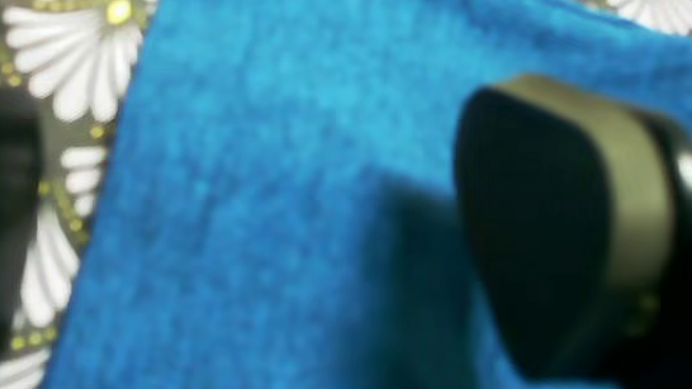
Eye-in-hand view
The depth gap between the point at (81, 325) and the farther point at (335, 119) is 29 millimetres.
The z-distance from the camera to the point at (351, 266) is 130 millimetres.
The depth of the point at (124, 47) is 128 millimetres.
Seen from the camera, the point at (251, 207) lies at a depth of 127 millimetres.
From the point at (124, 47) to the point at (335, 119) it is 44 millimetres.
